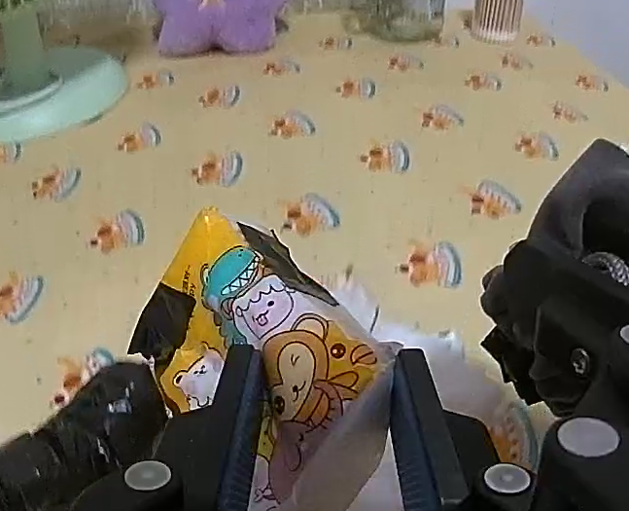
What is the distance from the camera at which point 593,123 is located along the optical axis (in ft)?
1.51

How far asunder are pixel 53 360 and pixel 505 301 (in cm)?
22.7

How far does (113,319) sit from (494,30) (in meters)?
0.51

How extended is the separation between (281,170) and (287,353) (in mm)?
295

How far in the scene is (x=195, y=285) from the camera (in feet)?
0.47

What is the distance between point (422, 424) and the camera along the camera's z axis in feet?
0.30

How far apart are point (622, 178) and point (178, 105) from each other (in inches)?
16.63

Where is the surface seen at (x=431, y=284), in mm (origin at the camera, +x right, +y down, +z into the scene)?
(62, 16, 316)

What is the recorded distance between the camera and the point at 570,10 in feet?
2.39

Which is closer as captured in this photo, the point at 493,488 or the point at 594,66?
the point at 493,488

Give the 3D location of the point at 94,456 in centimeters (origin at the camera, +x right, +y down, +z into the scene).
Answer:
(-8.1, 7.5, 20.3)

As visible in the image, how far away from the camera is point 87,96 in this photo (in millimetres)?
477

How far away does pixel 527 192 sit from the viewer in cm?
38.1

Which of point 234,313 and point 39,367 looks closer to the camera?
point 234,313

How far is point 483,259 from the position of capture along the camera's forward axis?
0.33 meters

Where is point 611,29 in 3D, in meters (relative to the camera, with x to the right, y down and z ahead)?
(0.440, -0.325, 0.759)

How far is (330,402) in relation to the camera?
0.11 meters

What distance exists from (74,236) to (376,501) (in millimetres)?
250

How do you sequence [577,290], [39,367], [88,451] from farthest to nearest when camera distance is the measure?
[39,367] > [88,451] > [577,290]

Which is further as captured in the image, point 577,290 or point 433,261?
point 433,261

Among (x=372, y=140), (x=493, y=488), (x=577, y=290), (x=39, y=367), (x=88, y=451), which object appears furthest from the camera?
(x=372, y=140)

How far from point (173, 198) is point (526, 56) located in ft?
1.32

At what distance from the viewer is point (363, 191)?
0.38 metres
